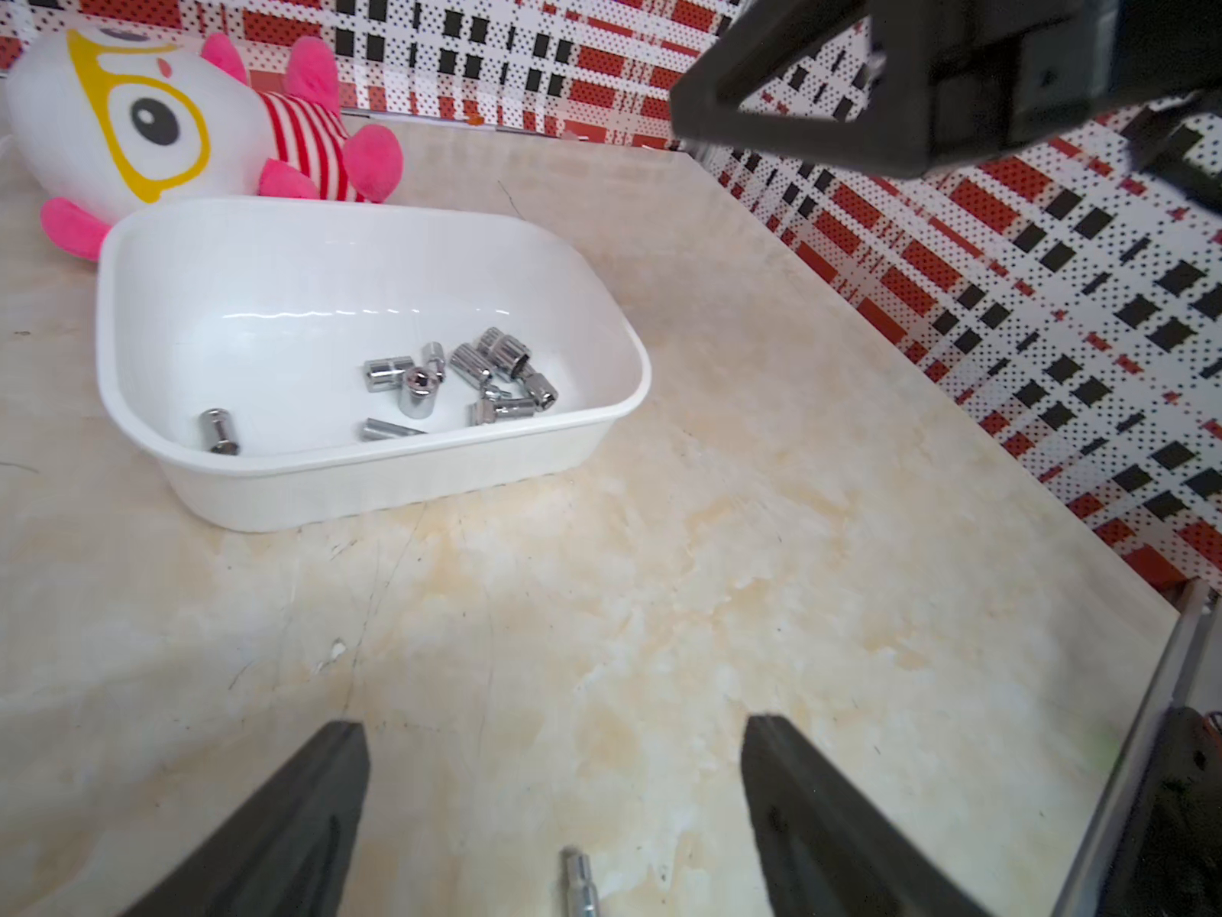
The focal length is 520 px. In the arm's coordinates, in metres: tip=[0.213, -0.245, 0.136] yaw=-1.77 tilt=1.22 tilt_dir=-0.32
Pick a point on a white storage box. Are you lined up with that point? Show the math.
White storage box: pixel (252, 294)
Where the gripper would land if lowered vertically: (442, 846)
Error right in the picture: about -0.143 m
Error up in the picture: about 0.231 m
Picture right, in the arm's axes = (cos(yaw), sin(yaw)) = (cos(-1.77), sin(-1.77)) = (-0.198, -0.980)
Picture up, in the arm's axes = (-sin(yaw), cos(yaw)) = (0.980, -0.198)
Move = error right * picture right + error up * picture up = -0.143 * (-0.198, -0.980) + 0.231 * (0.980, -0.198) = (0.255, 0.094) m
Target = tip + move = (0.213, -0.245) + (0.255, 0.094) = (0.468, -0.151) m
Length of the move = sqrt(0.255^2 + 0.094^2) = 0.272 m
Lined up (within 0.02 m)? 0.272 >= 0.02, so no
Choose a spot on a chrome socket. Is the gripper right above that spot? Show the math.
Chrome socket: pixel (211, 418)
Where the gripper would land if lowered vertically: (442, 846)
Error right in the picture: about -0.131 m
Error up in the picture: about 0.148 m
Picture right, in the arm's axes = (cos(yaw), sin(yaw)) = (cos(-1.77), sin(-1.77)) = (-0.198, -0.980)
Picture up, in the arm's axes = (-sin(yaw), cos(yaw)) = (0.980, -0.198)
Move = error right * picture right + error up * picture up = -0.131 * (-0.198, -0.980) + 0.148 * (0.980, -0.198) = (0.171, 0.099) m
Target = tip + move = (0.213, -0.245) + (0.171, 0.099) = (0.384, -0.146) m
Length of the move = sqrt(0.171^2 + 0.099^2) = 0.198 m
Lined up (within 0.02 m)? 0.198 >= 0.02, so no
